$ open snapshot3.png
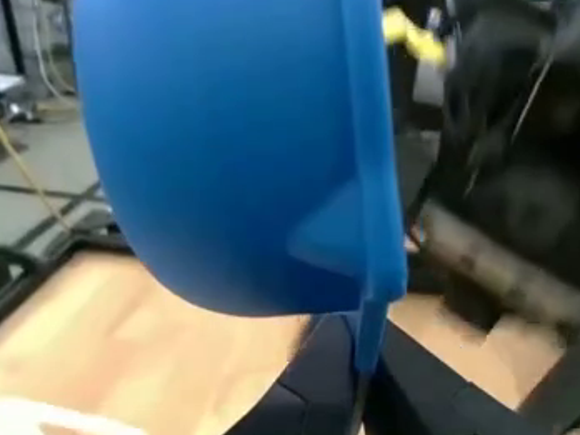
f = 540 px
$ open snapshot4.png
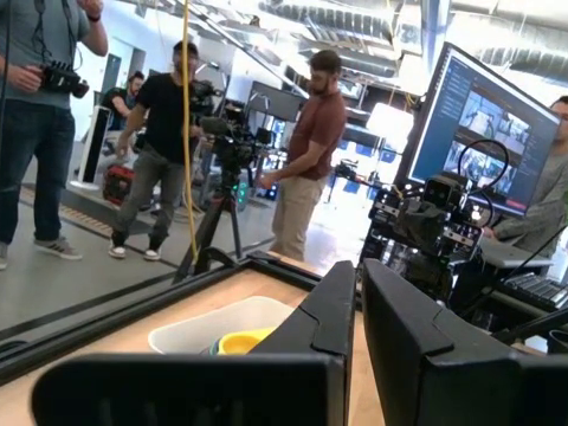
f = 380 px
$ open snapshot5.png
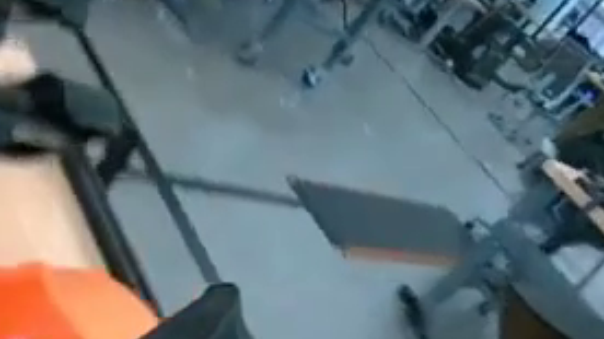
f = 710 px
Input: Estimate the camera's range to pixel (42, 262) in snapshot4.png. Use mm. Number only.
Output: 2553
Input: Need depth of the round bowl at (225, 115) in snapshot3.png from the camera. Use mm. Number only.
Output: 73
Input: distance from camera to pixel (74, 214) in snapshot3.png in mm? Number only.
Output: 2622
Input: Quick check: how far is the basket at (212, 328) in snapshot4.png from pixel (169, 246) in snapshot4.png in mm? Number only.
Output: 3136
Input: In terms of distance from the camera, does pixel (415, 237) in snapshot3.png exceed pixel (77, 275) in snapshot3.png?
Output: No.
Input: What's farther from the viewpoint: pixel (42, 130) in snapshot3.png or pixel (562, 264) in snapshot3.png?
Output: pixel (42, 130) in snapshot3.png
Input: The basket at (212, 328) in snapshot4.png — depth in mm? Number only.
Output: 440
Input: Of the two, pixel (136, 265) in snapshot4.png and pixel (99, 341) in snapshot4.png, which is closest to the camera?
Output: pixel (99, 341) in snapshot4.png
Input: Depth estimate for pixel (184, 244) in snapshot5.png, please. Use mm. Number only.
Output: 2205
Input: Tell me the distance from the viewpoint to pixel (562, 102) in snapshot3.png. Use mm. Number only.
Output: 170
